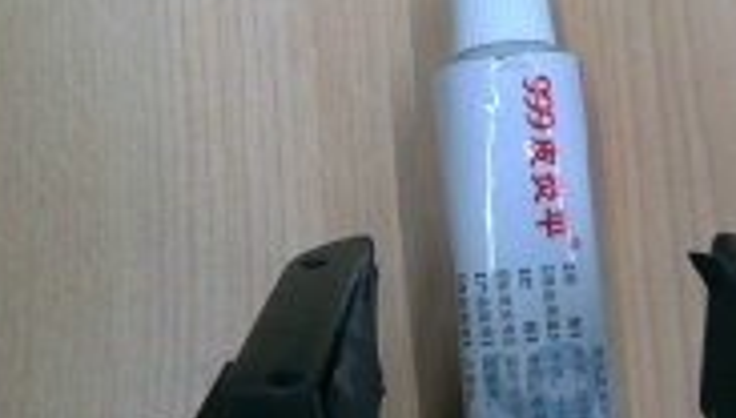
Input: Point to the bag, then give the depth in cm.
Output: bag not found
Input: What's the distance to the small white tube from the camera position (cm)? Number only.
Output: 11.7
